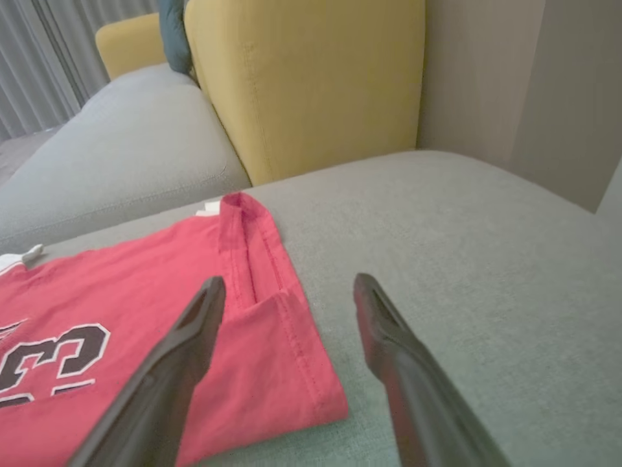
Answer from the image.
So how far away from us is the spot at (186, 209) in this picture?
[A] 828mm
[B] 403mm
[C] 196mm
[B] 403mm
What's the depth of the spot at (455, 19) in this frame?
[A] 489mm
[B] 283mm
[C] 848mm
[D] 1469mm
[A] 489mm
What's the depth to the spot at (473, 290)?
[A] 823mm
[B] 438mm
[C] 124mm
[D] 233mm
[D] 233mm
